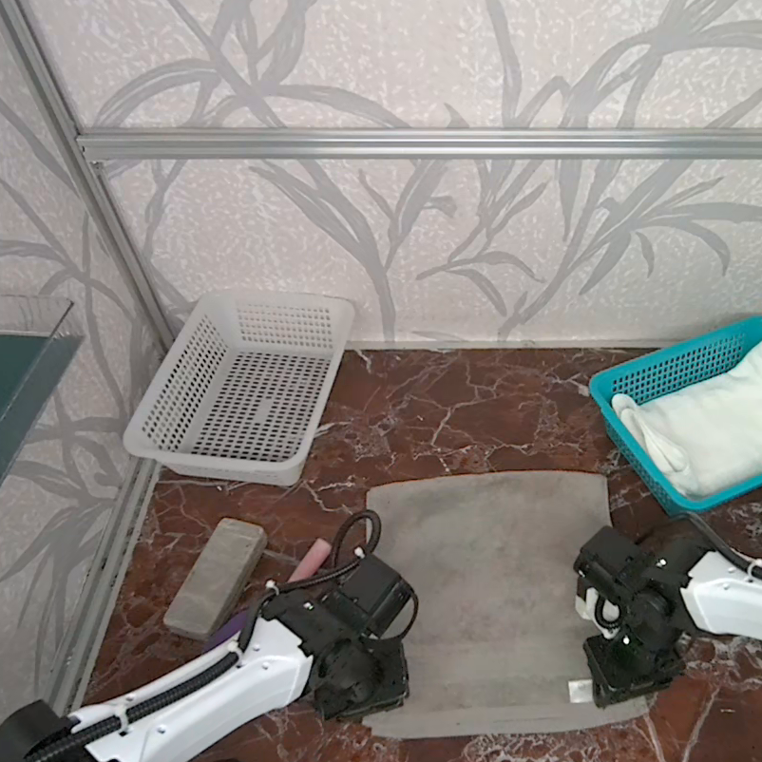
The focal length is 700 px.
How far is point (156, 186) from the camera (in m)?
1.041
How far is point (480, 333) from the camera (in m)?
1.275
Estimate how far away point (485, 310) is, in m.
1.236
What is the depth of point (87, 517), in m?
1.039
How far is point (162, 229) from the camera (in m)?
1.099
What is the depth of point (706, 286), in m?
1.205
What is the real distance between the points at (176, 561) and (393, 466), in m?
0.336
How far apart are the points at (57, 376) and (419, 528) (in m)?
0.491
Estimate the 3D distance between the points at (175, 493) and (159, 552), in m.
0.100
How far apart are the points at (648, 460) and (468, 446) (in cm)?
28.8
